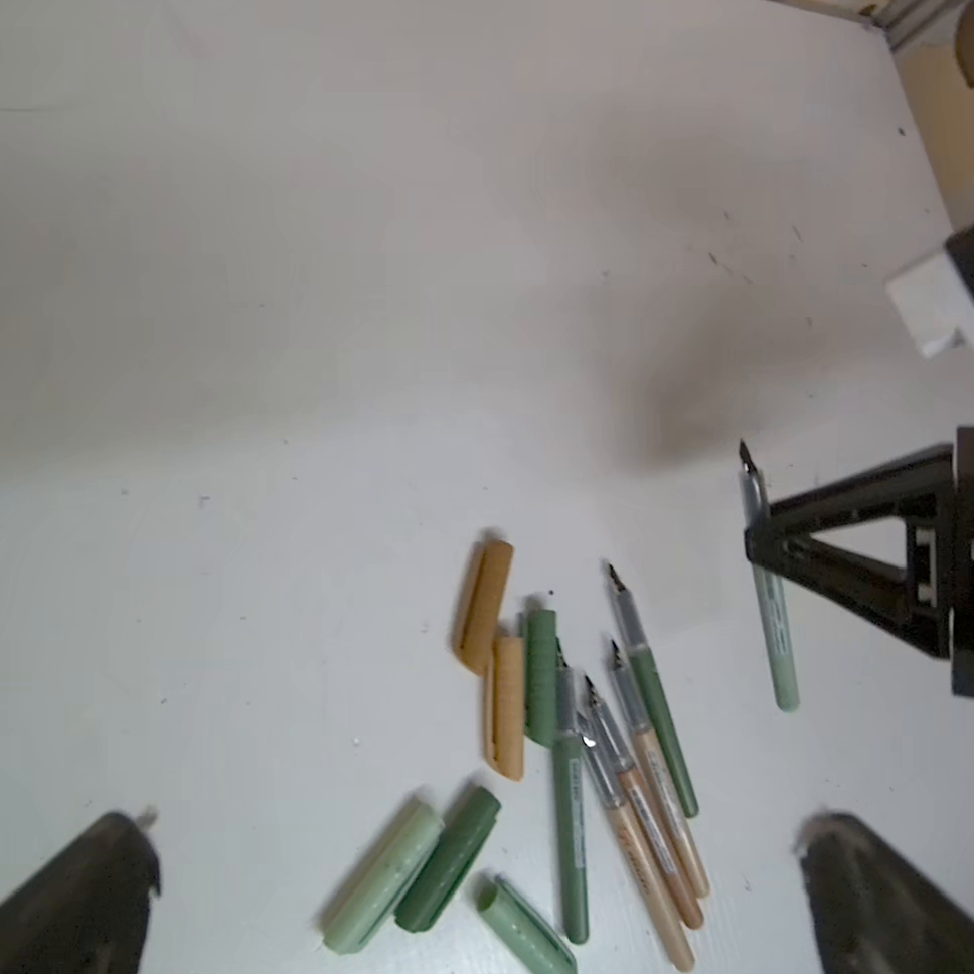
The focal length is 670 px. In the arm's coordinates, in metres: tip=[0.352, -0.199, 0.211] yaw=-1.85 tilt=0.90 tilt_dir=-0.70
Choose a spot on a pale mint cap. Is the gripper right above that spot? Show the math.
Pale mint cap: pixel (385, 875)
Spot straight below the gripper: (240, 769)
Error right in the picture ≈ 0.059 m
Error up in the picture ≈ -0.038 m
Picture right, in the arm's axes = (cos(yaw), sin(yaw)) = (cos(-1.85), sin(-1.85)) = (-0.276, -0.961)
Picture up, in the arm's axes = (-sin(yaw), cos(yaw)) = (0.961, -0.276)
Move = error right × picture right + error up × picture up = 0.059 × (-0.276, -0.961) + (-0.038) × (0.961, -0.276) = (-0.053, -0.046) m
Target = tip + move = (0.352, -0.199) + (-0.053, -0.046) = (0.299, -0.245) m
Length of the move = √((-0.053)² + (-0.046)²) = 0.070 m
Lined up (within 0.02 m)? 0.070 ≥ 0.02, so no
